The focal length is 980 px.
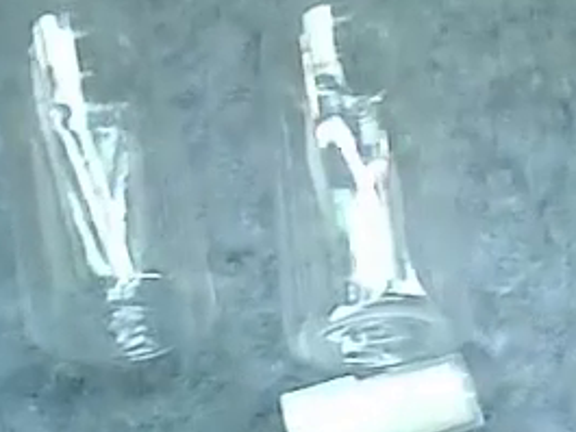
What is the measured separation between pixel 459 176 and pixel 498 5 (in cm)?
5.4

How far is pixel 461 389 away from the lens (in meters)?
0.21

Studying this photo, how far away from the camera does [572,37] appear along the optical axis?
0.26 metres

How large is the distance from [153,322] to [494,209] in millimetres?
89

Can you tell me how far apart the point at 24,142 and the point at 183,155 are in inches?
1.81

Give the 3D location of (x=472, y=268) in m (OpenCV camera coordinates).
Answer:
(0.045, 0.012, 0.234)

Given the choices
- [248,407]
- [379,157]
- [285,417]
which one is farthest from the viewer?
[379,157]

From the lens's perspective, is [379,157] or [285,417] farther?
[379,157]

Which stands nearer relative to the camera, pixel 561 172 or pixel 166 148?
pixel 561 172

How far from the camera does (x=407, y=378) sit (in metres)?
0.21

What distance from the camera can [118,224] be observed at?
0.863ft

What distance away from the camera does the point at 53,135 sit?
0.923 feet

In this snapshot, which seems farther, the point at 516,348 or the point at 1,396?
the point at 1,396

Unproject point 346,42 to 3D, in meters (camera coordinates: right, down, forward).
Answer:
(0.016, -0.048, 0.274)

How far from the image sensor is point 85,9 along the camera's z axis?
0.30 m

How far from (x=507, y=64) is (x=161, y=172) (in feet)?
0.32

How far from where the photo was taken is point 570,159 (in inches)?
9.53

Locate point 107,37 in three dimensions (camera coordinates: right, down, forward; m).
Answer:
(-0.051, -0.050, 0.293)

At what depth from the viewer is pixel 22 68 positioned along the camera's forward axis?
29.5 cm

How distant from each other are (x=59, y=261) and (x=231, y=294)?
0.156ft

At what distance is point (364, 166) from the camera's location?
0.837 feet

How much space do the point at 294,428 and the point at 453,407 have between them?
0.113 ft

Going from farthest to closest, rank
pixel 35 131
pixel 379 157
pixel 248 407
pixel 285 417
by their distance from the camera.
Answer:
1. pixel 35 131
2. pixel 379 157
3. pixel 248 407
4. pixel 285 417
